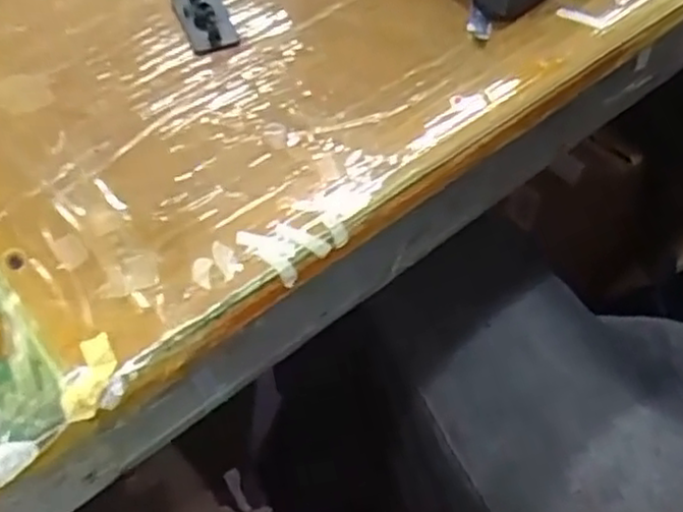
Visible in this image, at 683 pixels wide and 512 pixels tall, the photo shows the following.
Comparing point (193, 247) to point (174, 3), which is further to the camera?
point (174, 3)

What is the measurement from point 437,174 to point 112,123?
0.399 ft

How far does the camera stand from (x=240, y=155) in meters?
0.265

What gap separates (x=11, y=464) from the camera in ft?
0.672

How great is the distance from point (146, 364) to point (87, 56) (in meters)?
0.144

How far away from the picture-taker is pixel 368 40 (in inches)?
12.14

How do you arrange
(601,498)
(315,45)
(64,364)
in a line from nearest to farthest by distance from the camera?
(64,364), (315,45), (601,498)

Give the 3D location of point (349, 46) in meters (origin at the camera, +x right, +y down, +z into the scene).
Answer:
(0.003, -0.086, 0.305)

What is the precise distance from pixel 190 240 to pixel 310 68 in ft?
0.304

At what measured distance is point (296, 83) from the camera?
0.286m

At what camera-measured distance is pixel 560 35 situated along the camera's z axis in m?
0.311

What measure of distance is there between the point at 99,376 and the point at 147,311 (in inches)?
0.95

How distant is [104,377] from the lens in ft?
0.708

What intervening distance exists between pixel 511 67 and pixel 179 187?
0.141 meters

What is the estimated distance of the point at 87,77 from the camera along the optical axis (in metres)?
0.288

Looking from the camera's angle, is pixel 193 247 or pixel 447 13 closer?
pixel 193 247

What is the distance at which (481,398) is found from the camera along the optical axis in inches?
17.36

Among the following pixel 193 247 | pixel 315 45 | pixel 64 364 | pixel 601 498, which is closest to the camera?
pixel 64 364

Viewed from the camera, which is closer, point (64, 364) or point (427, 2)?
point (64, 364)

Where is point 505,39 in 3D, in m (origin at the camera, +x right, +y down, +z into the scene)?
(0.067, -0.089, 0.304)

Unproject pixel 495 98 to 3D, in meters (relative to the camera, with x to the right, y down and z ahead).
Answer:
(0.059, -0.061, 0.288)

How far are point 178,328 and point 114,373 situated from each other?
0.023m

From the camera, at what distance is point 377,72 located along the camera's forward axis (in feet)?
0.963
